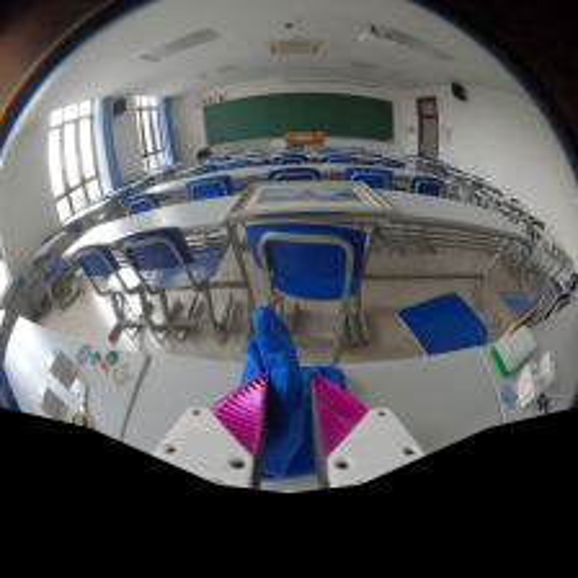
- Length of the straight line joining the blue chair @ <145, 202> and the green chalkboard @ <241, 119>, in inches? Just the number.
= 201.1
